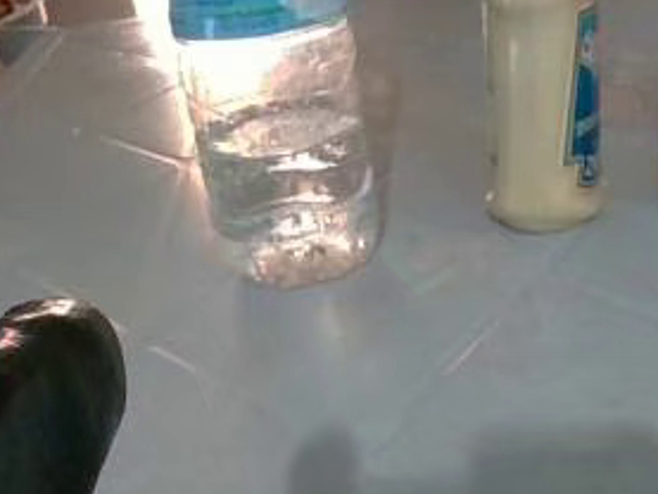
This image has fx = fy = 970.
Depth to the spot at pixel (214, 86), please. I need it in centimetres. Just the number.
32.9

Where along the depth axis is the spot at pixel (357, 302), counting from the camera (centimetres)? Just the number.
34.1

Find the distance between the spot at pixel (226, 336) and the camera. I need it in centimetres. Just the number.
33.4

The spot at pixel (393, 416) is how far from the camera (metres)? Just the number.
0.277

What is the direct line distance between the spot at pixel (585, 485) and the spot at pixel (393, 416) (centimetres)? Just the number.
6.0

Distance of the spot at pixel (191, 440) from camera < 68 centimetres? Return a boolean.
True

